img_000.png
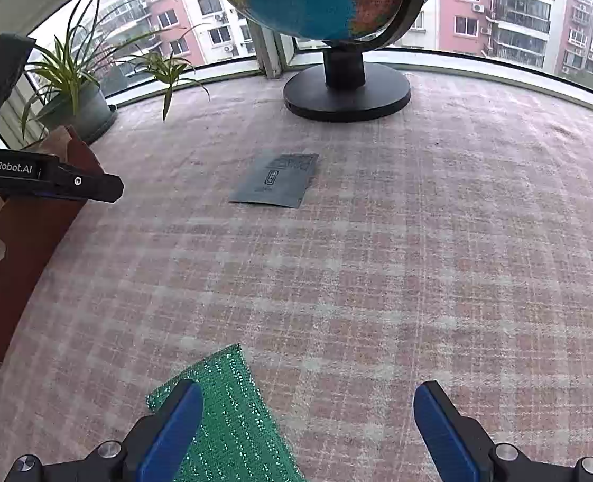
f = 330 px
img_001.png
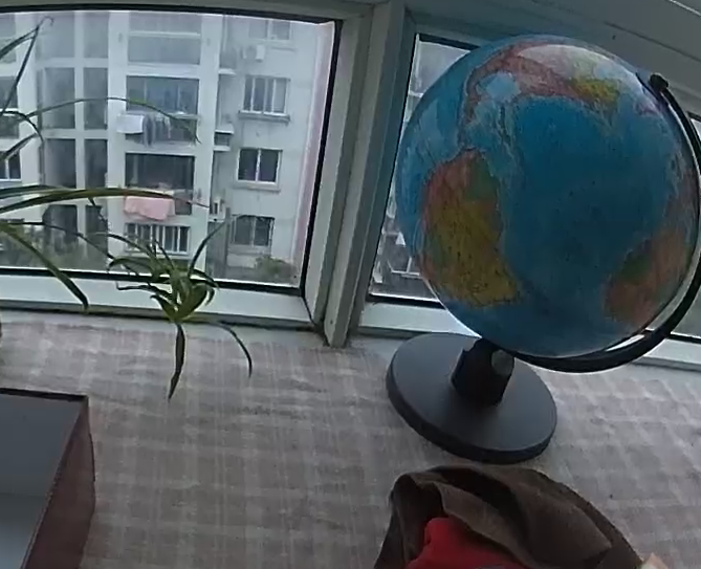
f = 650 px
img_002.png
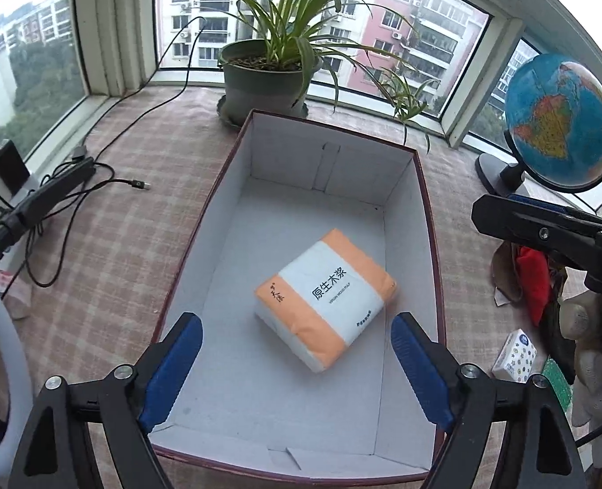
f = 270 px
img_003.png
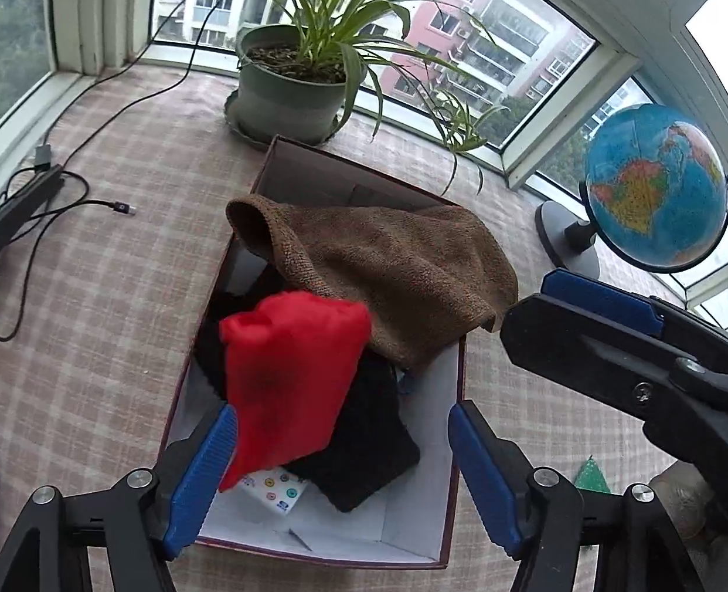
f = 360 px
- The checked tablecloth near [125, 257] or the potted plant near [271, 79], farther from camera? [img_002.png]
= potted plant
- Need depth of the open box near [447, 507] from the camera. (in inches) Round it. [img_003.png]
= 8
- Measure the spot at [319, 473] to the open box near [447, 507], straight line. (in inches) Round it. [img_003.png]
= 4
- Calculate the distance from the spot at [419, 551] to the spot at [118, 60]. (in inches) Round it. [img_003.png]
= 27
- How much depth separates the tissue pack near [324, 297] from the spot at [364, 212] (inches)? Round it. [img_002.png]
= 5
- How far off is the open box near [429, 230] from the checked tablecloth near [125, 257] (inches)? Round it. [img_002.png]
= 12
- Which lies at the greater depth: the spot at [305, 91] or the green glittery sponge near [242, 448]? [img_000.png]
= spot at [305, 91]
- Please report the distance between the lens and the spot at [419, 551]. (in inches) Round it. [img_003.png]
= 8
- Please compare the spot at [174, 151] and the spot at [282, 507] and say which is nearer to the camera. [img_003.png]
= spot at [282, 507]
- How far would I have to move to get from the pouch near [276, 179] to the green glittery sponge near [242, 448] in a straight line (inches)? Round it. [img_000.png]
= 9
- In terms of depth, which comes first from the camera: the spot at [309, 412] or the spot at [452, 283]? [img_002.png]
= spot at [309, 412]
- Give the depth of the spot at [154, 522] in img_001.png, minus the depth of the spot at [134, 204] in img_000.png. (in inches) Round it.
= 2
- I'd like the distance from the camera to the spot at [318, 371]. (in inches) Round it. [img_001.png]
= 24
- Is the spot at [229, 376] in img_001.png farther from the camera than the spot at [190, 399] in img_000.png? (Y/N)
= Y.
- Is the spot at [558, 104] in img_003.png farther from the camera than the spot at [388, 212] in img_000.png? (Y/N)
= Y.
